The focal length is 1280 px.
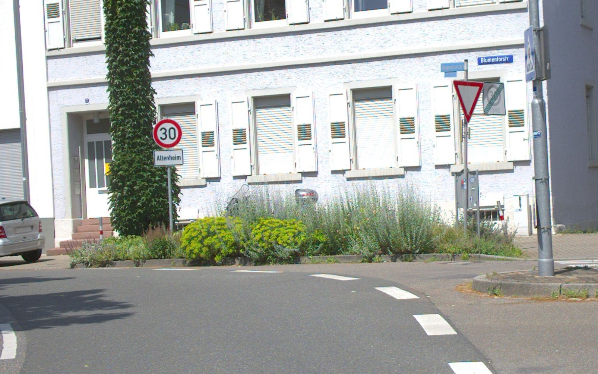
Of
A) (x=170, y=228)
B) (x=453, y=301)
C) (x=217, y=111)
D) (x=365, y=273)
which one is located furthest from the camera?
(x=217, y=111)

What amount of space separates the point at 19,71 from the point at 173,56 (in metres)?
4.61

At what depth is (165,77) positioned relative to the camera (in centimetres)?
3190

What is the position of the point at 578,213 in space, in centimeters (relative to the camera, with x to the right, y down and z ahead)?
(645, 61, 2941)

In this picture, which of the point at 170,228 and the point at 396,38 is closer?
the point at 170,228

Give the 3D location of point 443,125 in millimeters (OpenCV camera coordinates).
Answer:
(3309, -1398, 29087)

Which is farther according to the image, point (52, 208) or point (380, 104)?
point (52, 208)

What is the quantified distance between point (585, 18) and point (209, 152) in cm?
973

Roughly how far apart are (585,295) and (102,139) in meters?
22.0

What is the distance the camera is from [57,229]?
33.2 m

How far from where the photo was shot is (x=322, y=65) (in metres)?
30.3

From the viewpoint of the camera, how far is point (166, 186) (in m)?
26.2

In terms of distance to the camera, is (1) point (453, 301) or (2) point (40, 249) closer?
(1) point (453, 301)

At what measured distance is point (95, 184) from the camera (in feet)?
110

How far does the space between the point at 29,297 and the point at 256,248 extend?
6900 millimetres

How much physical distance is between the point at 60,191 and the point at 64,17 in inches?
176

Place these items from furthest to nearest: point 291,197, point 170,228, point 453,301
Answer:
point 170,228 → point 291,197 → point 453,301

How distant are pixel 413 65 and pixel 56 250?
10668 mm

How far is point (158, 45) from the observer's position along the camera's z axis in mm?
26662

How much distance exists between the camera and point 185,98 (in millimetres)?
31786

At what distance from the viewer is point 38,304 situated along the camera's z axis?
51.2ft

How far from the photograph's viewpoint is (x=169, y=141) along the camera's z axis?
2557 cm

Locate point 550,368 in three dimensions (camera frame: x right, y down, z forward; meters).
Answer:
(1.80, 1.29, 9.09)
